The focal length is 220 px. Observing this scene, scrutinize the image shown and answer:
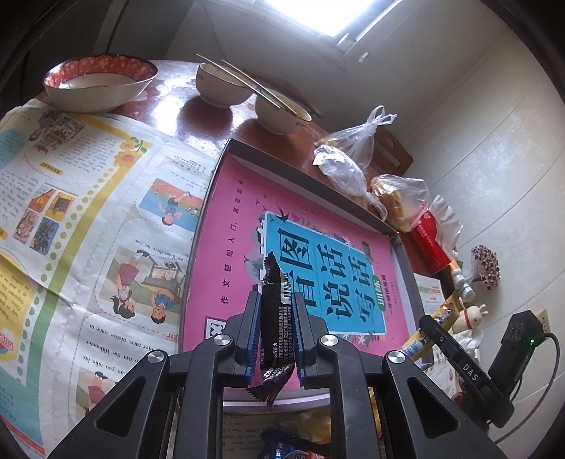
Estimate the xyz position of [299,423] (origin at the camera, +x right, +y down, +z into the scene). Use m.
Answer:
(0.014, 0.117, 0.105)

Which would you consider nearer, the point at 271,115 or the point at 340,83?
the point at 271,115

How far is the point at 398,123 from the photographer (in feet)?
3.655

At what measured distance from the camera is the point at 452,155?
848mm

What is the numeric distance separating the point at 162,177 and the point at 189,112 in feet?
0.521

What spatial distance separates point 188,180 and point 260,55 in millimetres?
1104

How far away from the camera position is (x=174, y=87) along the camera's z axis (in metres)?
0.284

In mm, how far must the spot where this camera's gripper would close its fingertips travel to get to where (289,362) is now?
44

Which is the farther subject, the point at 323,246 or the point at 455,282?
the point at 455,282

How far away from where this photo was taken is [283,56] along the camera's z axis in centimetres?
83.3

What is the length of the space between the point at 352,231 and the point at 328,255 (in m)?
0.085

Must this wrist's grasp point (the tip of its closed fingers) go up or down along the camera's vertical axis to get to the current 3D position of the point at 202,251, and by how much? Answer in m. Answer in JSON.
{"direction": "up", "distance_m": 0.028}

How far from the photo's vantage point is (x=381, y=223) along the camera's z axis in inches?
12.42

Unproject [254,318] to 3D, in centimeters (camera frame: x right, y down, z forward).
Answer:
(-1.0, 3.4, 9.2)

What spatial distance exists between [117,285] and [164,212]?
0.238 ft

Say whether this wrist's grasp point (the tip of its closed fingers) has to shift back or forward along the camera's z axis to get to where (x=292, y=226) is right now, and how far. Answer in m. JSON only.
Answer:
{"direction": "forward", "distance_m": 0.096}

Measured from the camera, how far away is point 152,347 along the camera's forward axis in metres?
0.106

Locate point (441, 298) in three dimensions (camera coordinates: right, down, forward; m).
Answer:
(0.398, 0.137, 0.409)

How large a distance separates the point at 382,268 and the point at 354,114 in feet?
3.852

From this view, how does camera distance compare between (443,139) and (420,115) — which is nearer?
(443,139)

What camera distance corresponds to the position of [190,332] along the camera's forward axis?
0.116 m

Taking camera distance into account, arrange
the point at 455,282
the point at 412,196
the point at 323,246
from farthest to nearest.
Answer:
the point at 455,282 > the point at 412,196 > the point at 323,246

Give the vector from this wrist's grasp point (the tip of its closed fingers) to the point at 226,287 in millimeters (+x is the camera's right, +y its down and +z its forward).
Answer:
(-36, -3, 18)

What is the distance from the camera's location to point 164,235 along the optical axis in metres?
0.151

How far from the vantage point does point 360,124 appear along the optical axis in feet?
3.737

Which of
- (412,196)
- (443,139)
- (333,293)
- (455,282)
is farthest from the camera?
(443,139)
